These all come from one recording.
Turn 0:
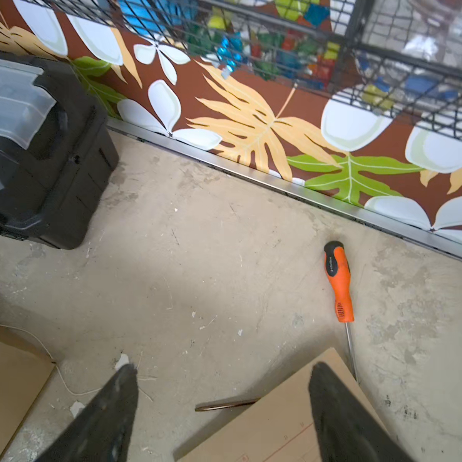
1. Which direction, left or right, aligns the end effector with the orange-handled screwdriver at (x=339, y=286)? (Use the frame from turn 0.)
right
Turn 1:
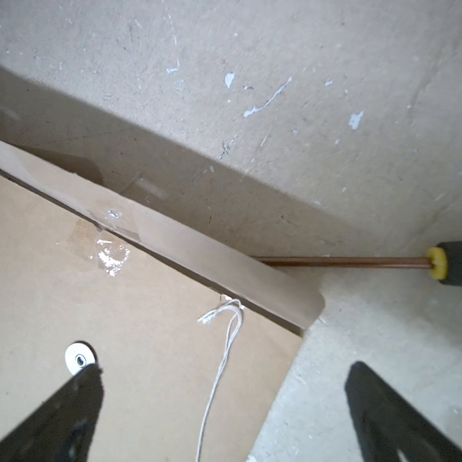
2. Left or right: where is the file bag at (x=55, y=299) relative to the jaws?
left
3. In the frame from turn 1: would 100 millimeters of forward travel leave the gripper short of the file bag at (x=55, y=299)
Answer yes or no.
No.
